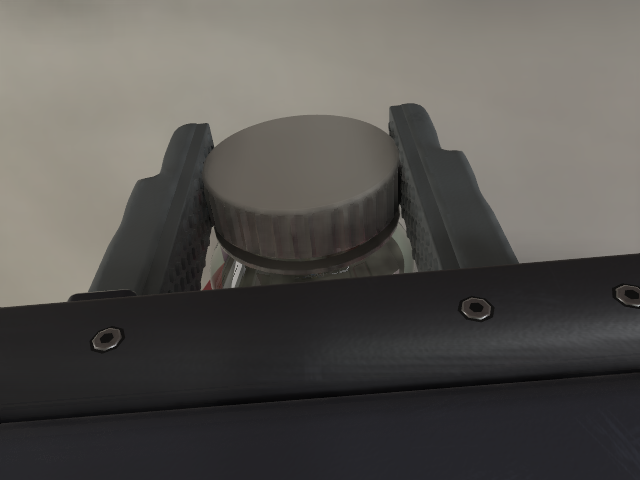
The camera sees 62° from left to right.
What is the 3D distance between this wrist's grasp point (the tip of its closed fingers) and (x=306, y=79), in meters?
0.121

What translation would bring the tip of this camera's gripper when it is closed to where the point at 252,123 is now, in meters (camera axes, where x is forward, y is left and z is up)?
(0.134, 0.032, 0.035)

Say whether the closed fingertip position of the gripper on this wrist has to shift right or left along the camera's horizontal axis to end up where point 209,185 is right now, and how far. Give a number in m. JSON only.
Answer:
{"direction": "left", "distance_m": 0.022}

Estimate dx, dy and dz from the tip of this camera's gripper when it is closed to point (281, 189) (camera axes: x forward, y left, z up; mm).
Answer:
(-33, 4, -17)

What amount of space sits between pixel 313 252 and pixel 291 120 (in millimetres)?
50

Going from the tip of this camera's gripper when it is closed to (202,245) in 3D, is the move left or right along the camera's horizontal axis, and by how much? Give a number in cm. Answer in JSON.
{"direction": "left", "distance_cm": 2.4}

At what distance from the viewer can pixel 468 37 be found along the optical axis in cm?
23.7

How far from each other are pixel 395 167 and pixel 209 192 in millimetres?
47

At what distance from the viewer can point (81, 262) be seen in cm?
41.7

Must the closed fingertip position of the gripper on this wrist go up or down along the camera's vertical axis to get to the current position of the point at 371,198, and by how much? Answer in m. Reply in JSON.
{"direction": "down", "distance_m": 0.019}

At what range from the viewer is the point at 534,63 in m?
0.236

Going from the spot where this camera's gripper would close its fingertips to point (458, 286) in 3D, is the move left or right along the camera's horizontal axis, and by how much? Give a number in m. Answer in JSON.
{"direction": "right", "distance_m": 0.025}

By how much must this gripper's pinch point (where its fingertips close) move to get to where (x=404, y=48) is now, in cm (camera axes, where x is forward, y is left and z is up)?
(8.6, -4.4, 6.0)

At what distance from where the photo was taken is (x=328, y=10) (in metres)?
0.247

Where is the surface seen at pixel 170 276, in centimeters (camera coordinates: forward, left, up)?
(10.6, 3.0, -0.7)

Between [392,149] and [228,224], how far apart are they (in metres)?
0.047

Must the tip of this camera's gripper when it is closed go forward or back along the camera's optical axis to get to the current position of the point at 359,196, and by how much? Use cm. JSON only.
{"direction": "back", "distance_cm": 3.7}

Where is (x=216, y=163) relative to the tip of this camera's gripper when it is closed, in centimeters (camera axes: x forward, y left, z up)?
(-2.0, 2.2, -0.9)

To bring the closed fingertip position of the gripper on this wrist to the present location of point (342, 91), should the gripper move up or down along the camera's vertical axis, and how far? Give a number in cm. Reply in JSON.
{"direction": "up", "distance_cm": 4.6}

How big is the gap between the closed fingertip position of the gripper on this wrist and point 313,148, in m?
0.018
